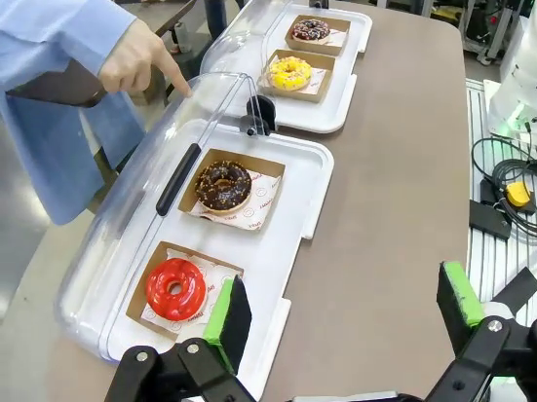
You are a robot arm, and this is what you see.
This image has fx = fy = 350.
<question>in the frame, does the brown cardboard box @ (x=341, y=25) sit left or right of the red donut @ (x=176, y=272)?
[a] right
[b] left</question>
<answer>a</answer>
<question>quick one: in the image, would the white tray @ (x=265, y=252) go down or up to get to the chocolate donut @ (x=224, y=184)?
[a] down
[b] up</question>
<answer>b</answer>
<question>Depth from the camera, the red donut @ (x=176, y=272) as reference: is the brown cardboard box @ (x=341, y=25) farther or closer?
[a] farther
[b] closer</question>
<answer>a</answer>
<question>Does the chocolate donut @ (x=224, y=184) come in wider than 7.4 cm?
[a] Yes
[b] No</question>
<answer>a</answer>
